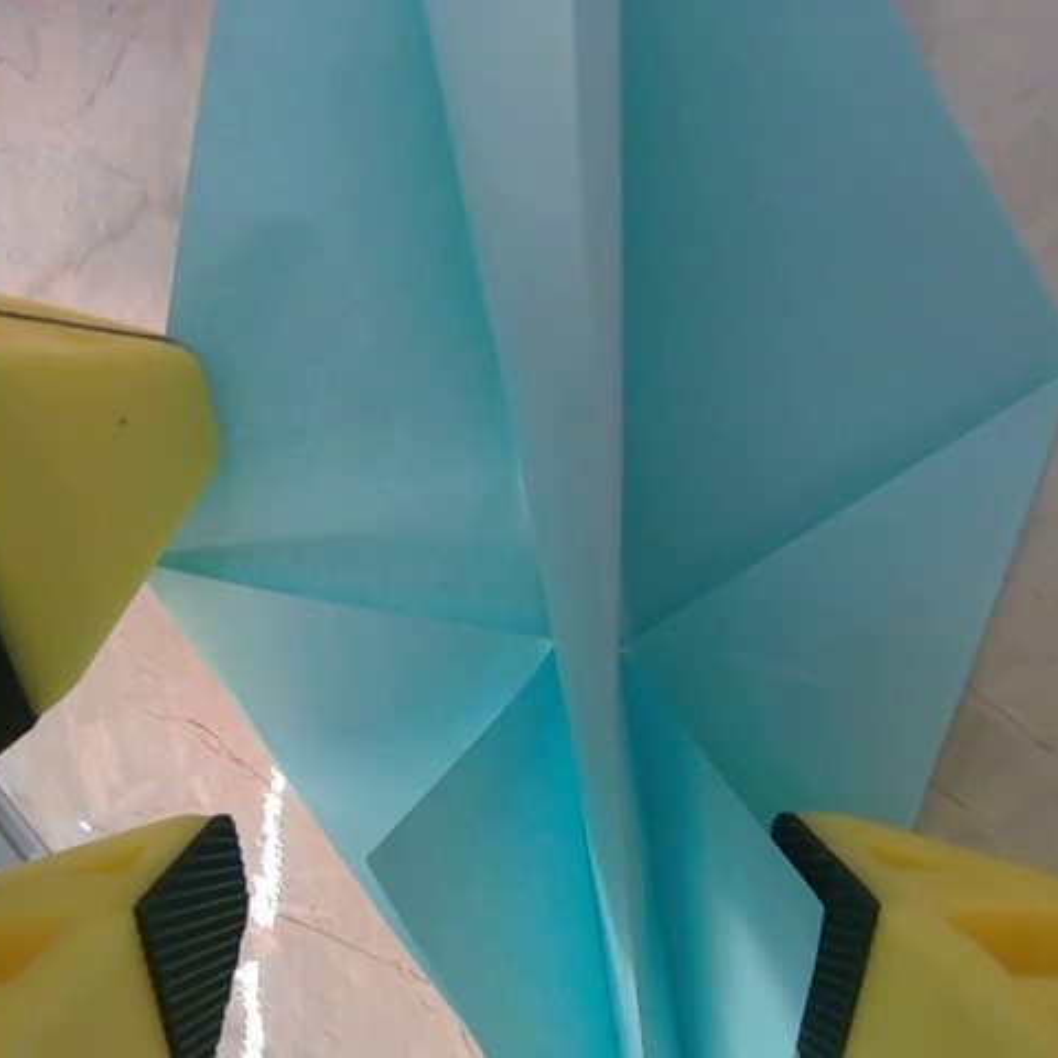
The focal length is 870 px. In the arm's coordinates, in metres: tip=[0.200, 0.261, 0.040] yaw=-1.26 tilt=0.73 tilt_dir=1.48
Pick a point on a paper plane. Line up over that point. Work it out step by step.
Paper plane: pixel (677, 397)
Spot straight below the gripper: (604, 789)
Gap right in the picture ≈ 0.005 m
Gap up in the picture ≈ 0.048 m
Picture right, in the arm's axes = (cos(yaw), sin(yaw)) = (cos(-1.26), sin(-1.26)) = (0.306, -0.952)
Picture up, in the arm's axes = (-sin(yaw), cos(yaw)) = (0.952, 0.306)
Move = gap right × picture right + gap up × picture up = 0.005 × (0.306, -0.952) + 0.048 × (0.952, 0.306) = (0.047, 0.010) m
Target = tip + move = (0.200, 0.261) + (0.047, 0.010) = (0.247, 0.271) m
Distance to move = √(0.047² + 0.010²) = 0.048 m
Lined up to begin with (within 0.02 m)? 0.048 ≥ 0.02, so no
